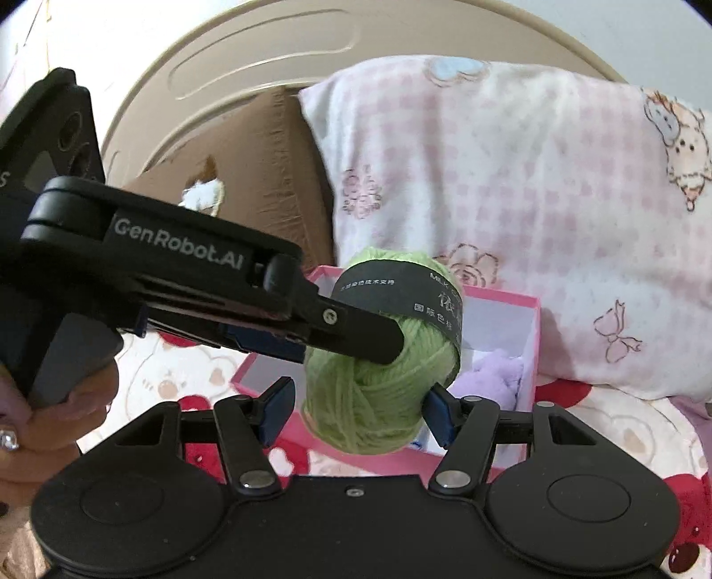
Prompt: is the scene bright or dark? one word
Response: Bright

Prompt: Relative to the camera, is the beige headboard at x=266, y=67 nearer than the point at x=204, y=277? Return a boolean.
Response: False

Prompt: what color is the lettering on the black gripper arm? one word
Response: White

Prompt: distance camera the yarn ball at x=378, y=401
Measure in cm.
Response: 12.4 cm.

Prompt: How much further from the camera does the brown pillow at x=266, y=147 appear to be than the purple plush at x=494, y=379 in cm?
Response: 11.4 cm.

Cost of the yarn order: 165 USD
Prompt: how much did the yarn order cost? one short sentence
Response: The yarn order cost 165 USD.

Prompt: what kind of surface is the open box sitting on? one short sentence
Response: It's sitting on a bed with patterned bedding.

